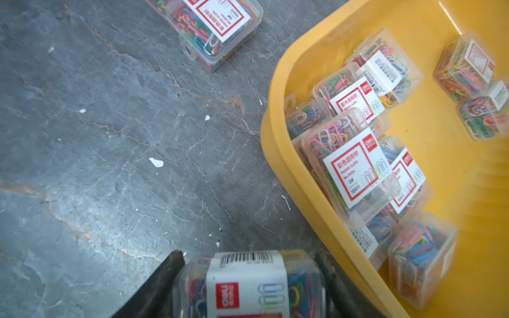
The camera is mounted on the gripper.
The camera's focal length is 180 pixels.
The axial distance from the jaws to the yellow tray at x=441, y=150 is 13.6 cm.
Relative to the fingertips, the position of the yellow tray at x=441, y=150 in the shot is higher.
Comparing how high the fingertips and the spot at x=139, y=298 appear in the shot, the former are higher.
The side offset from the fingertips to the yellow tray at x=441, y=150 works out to 23.0 cm right.
